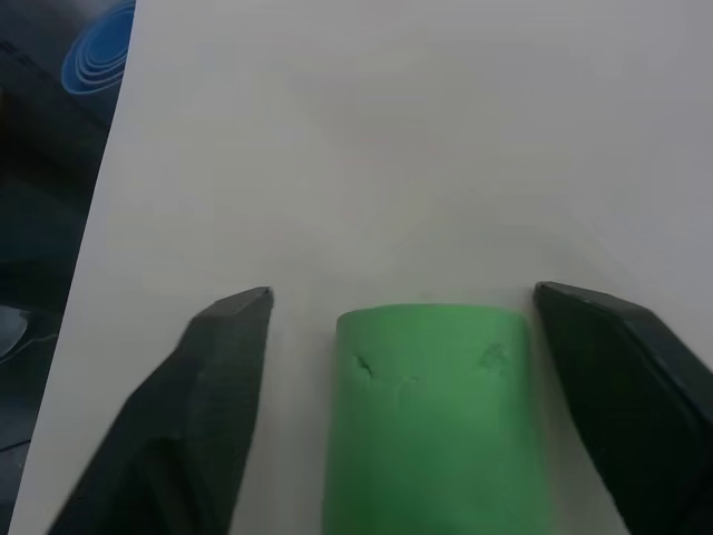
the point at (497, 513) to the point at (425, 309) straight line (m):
0.035
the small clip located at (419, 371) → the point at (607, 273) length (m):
no small clip visible
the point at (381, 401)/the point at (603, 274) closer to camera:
point at (381, 401)
